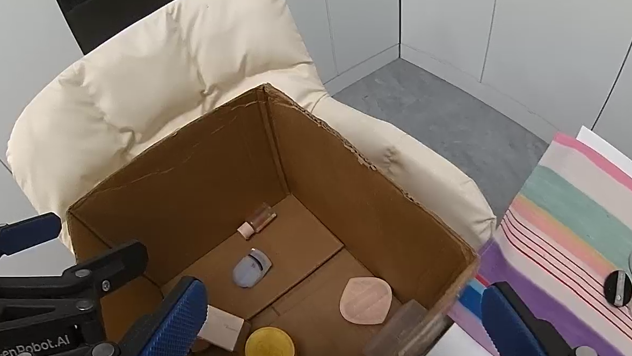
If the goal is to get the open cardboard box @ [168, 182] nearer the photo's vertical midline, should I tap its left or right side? left
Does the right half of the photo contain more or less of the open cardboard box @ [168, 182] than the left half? less
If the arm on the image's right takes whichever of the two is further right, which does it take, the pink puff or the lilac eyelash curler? the pink puff
